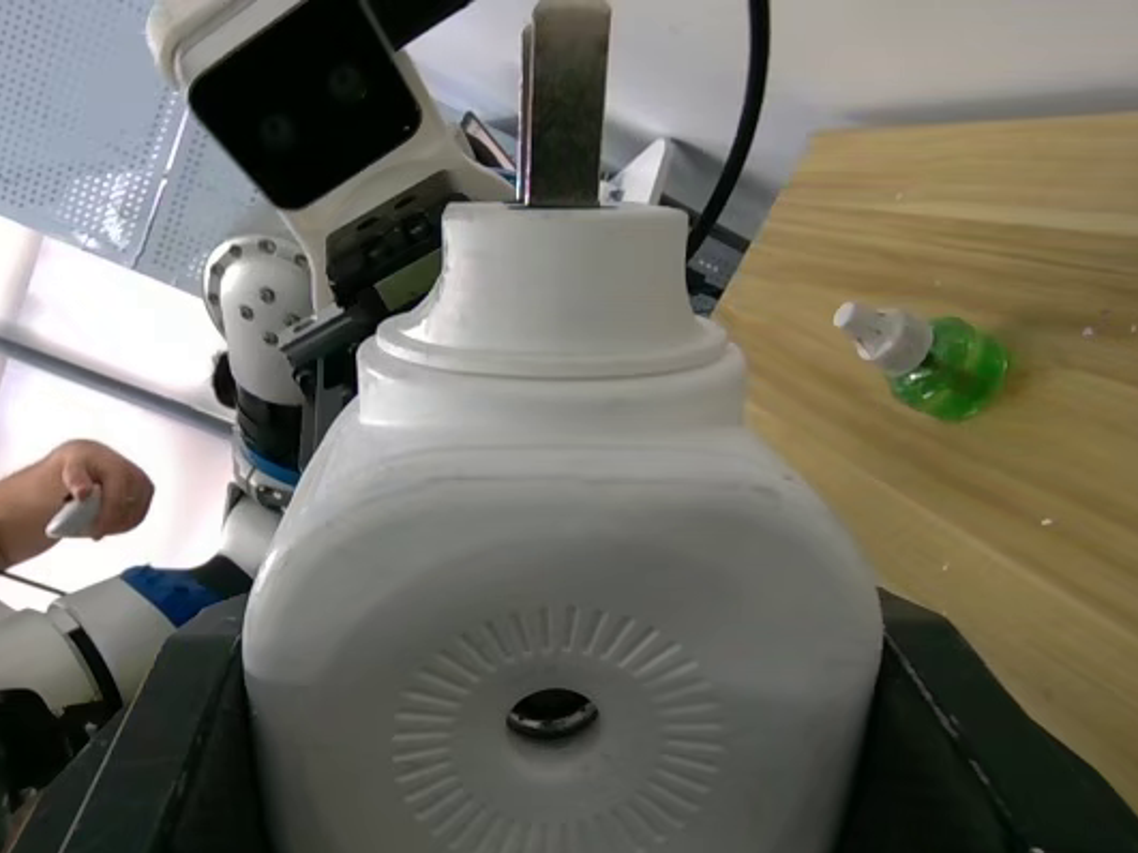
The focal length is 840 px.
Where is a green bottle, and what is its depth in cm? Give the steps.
Location: (941, 365)
Opposite edges: (896, 394), (933, 319)
Span in pixels = √((933 - 896)² + (394 - 319)²) = 84 px
Physical span ≈ 3.9 cm
Depth = focal length · physical span / span in pixels = 840 · 3.9 / 84 = 39.0 cm
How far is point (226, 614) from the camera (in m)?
0.09
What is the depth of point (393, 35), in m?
0.17
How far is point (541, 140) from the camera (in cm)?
7.7
